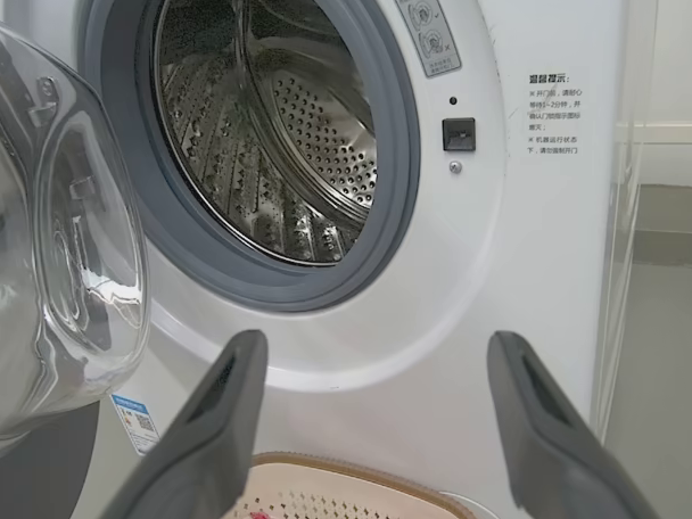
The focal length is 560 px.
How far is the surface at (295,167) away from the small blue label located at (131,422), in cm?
40.8 centimetres.
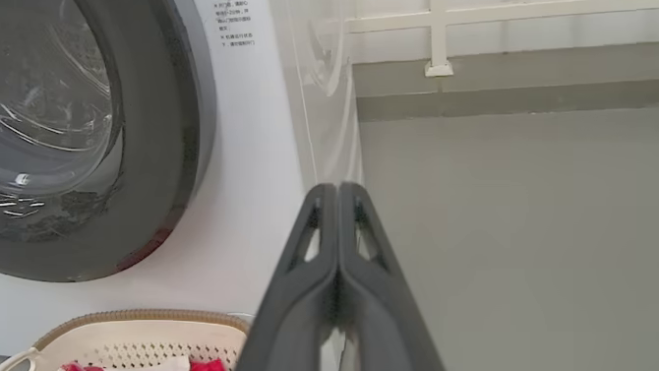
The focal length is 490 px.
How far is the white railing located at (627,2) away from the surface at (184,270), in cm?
117.8 centimetres.
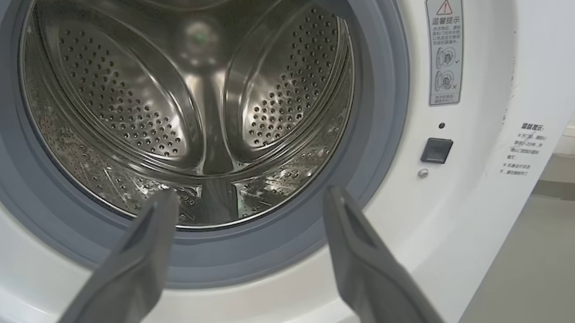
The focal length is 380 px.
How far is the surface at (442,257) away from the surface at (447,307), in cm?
7.5 centimetres.
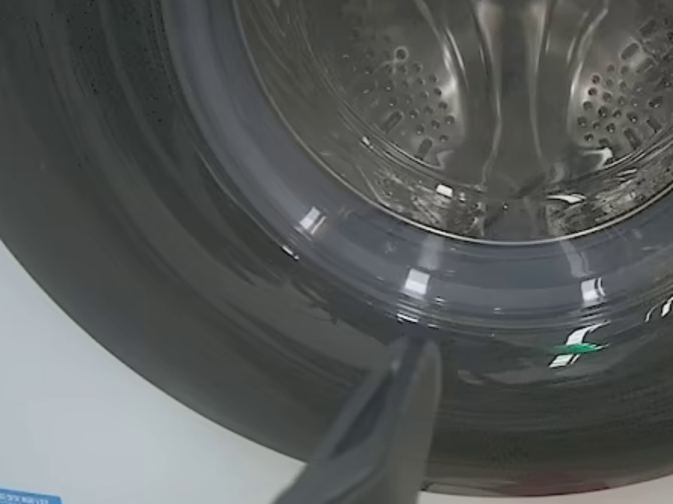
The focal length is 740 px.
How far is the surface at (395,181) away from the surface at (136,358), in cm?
15.6 centimetres.
